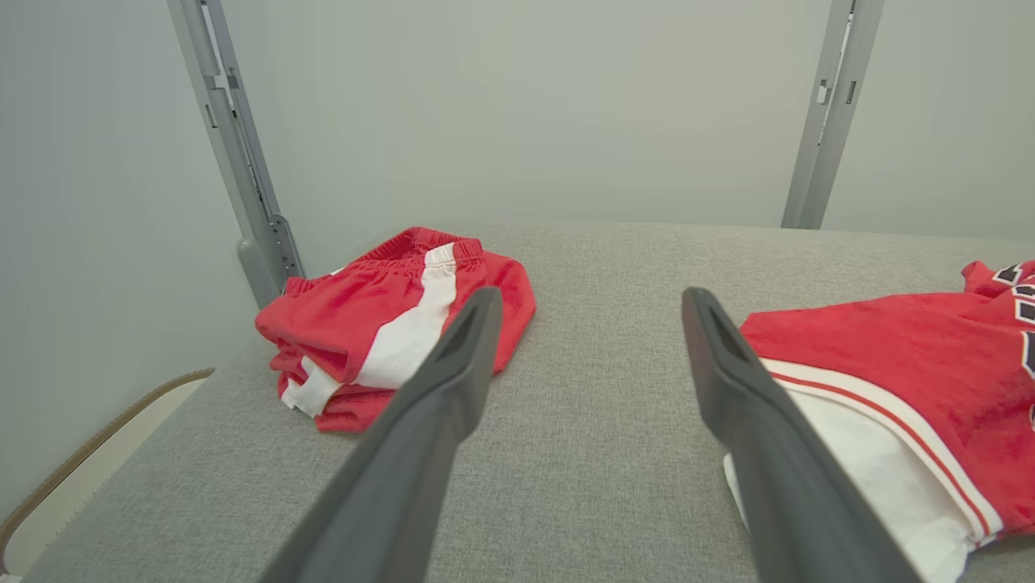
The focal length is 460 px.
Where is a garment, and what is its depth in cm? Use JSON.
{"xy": [354, 325], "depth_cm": 26.0}
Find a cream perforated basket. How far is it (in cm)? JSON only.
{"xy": [114, 437], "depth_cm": 51.4}
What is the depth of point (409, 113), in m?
0.767
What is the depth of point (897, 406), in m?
0.209
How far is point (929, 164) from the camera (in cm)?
75.1
